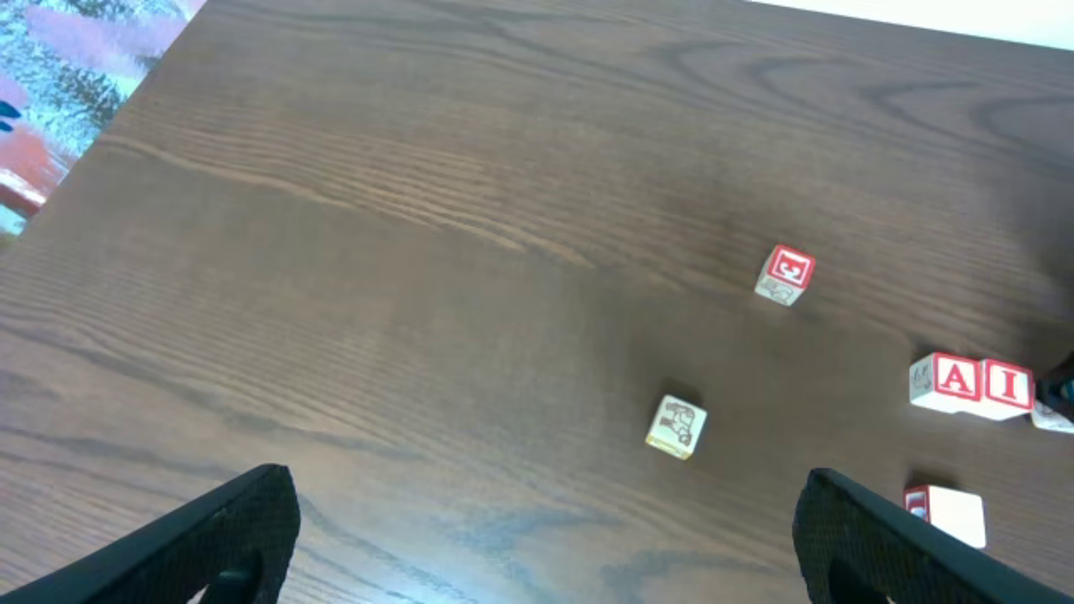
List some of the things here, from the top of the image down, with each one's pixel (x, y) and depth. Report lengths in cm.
white letter block: [787, 272]; 40.2 cm
white letter block: [940, 381]; 36.4 cm
white letter block: [675, 430]; 36.1 cm
white letter block: [957, 514]; 33.1 cm

